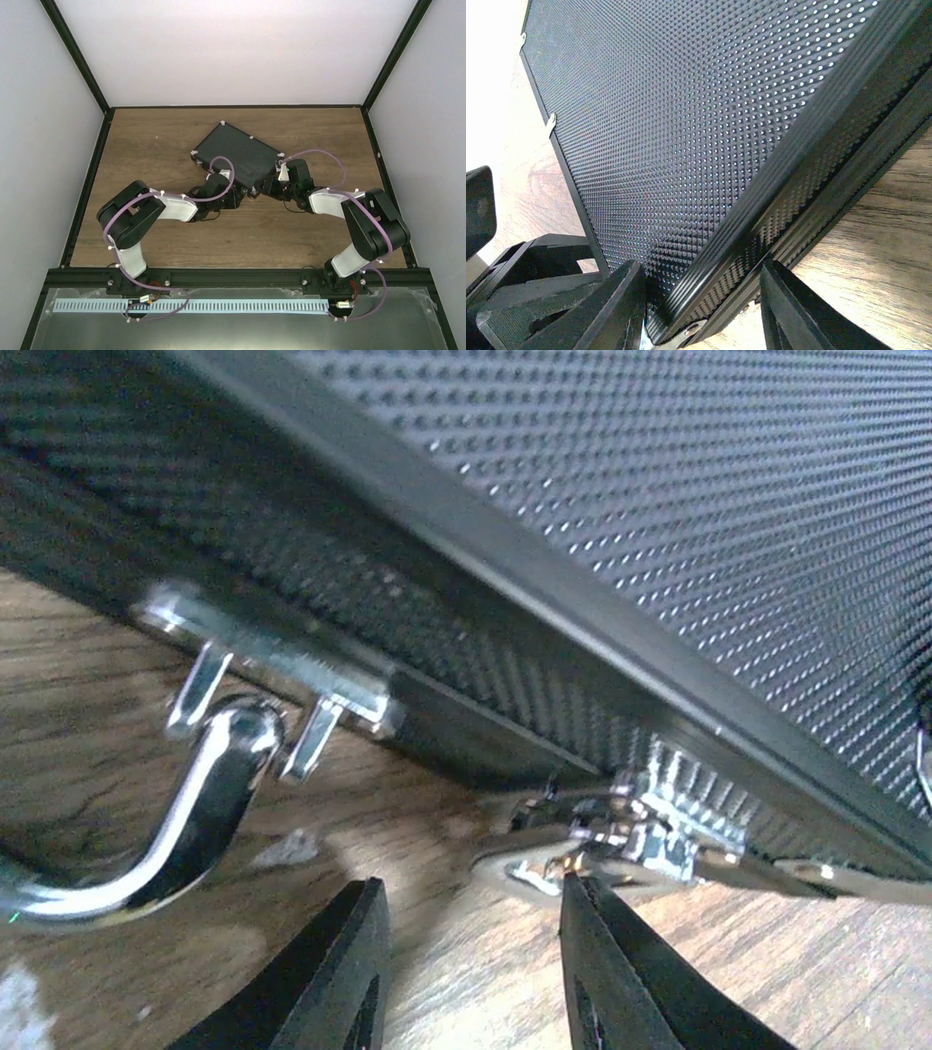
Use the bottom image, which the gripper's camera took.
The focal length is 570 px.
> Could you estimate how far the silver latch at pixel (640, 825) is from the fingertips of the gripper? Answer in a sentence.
The silver latch at pixel (640, 825) lies roughly 3.5 cm from the fingertips.
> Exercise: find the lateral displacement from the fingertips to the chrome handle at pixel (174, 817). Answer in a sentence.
The sideways correction needed to align the end effector with the chrome handle at pixel (174, 817) is 3.6 cm to the left.
